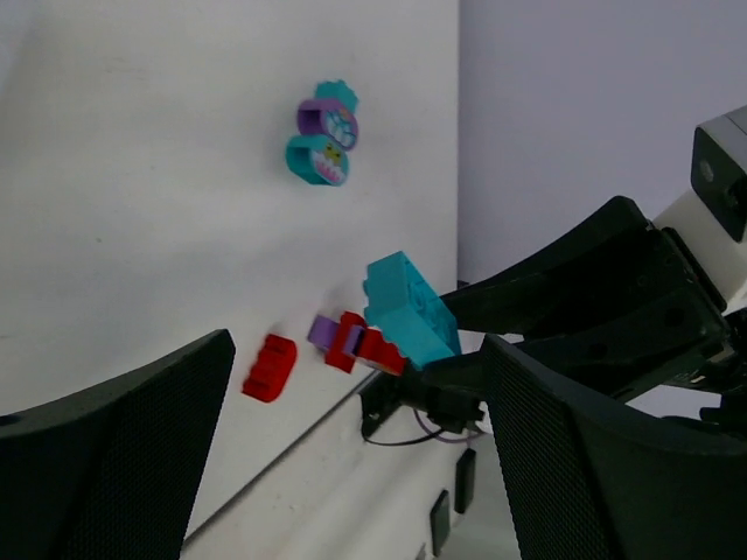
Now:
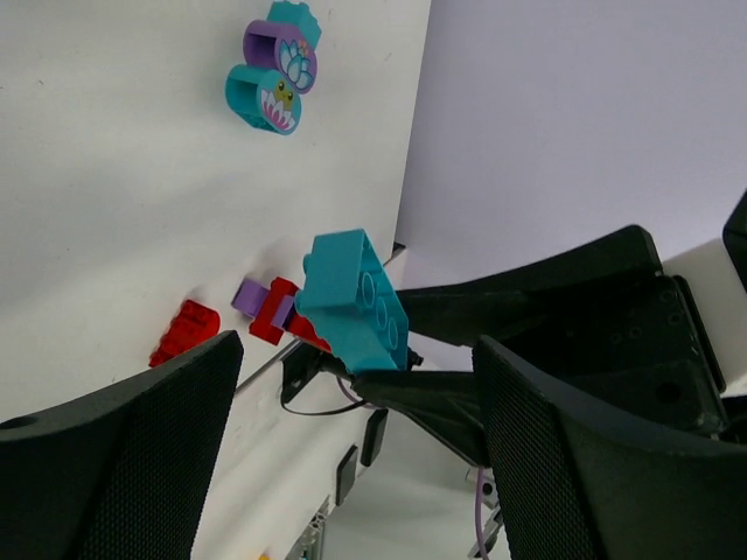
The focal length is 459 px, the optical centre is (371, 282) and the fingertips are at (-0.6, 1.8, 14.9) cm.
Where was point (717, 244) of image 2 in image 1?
[690, 193]
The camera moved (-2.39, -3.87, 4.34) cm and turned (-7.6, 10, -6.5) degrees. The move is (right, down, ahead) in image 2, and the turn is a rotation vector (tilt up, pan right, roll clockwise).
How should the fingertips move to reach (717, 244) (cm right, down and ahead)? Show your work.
In image 1: (690, 193)
Lens distortion: small
Corrected for the turn = (690, 193) rotated by (7.6, -10, 6.5) degrees = (600, 170)
Shift in x = 600 - 717 = -117 px
Pixels from centre = 600 - 371 = 229 px
Depth = (focal length * move right - pixels from centre * move ahead) / shift = (459 * (-2.39) - 229 * 4.34) / (-117) = (-1097.01 - 993.86) / (-117) = -2090.87 / (-117) = 17.9 cm
Right of the camera ~ 13.7 cm
Down from the camera ~ -1.5 cm
Offset = (right, down, depth) - fingertips = (13.7, -1.5, 17.9) - (-0.6, 1.8, 14.9) = (14.3, -3.3, 3.0) cm
Between the fingers? no
